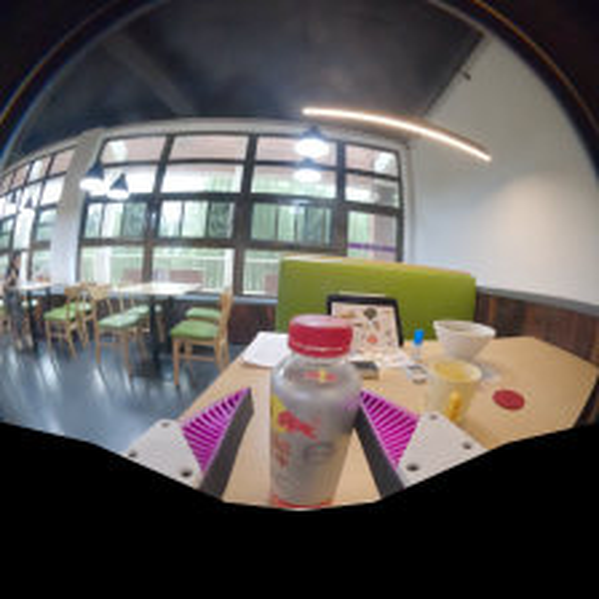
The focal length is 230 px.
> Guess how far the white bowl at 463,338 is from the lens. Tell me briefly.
0.49 metres, roughly.
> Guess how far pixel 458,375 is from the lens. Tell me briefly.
0.33 metres, roughly.
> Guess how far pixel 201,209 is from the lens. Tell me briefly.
2.74 metres, roughly.
